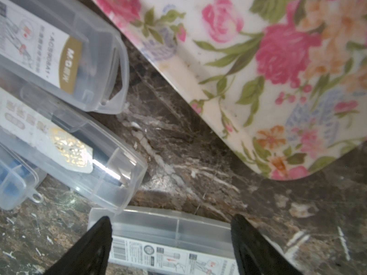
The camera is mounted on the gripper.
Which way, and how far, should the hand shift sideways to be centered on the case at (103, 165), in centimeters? left 4.1 centimeters
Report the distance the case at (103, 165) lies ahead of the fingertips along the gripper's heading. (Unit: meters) 0.012 meters
